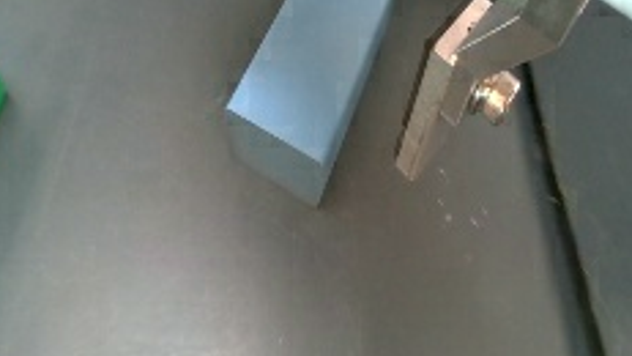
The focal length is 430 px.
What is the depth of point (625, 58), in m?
0.205
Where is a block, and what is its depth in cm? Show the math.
Pixel: (288, 116)
Edge pixels: (257, 52), (359, 91)
Apparent size = √((359 - 257)² + (91 - 52)²) = 109 px
Physical size ≈ 5.1 cm
Depth = focal length · physical size / apparent size = 430 · 5.1 / 109 = 20.1 cm
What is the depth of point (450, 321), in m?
0.187
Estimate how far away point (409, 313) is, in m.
0.188
